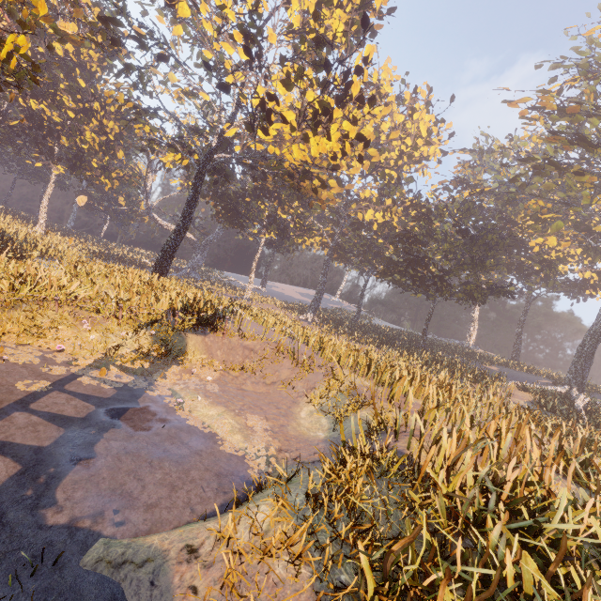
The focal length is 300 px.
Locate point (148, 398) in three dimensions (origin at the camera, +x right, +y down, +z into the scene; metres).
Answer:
(-4.40, 2.85, 8.73)

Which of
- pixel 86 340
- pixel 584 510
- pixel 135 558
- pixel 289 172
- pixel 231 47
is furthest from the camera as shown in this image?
pixel 289 172

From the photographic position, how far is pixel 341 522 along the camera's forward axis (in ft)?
14.2

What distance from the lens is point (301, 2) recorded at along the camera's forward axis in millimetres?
20922

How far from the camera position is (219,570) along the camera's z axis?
3861 millimetres

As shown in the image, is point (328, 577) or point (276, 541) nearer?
point (328, 577)

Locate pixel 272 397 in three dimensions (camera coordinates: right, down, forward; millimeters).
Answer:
(-1045, 3666, 11336)

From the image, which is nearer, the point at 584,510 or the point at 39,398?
the point at 584,510

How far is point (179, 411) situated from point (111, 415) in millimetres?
1749

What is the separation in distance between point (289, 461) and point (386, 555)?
4241 millimetres

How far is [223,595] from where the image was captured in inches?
136

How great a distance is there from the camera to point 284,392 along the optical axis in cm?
1175

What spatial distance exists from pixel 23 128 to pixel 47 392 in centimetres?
4410

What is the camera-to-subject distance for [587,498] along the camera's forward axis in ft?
18.9

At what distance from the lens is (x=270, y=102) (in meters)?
18.7

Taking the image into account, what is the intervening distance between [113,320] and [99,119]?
3613 centimetres

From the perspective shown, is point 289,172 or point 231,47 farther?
point 289,172

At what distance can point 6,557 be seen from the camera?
3629 mm

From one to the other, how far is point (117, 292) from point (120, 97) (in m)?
18.6

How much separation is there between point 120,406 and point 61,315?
214 inches

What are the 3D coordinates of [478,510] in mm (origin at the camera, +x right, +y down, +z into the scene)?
(2852, 3364, 4816)

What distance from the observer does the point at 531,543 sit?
14.5ft

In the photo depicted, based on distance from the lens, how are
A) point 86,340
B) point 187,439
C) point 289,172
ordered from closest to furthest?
point 187,439, point 86,340, point 289,172
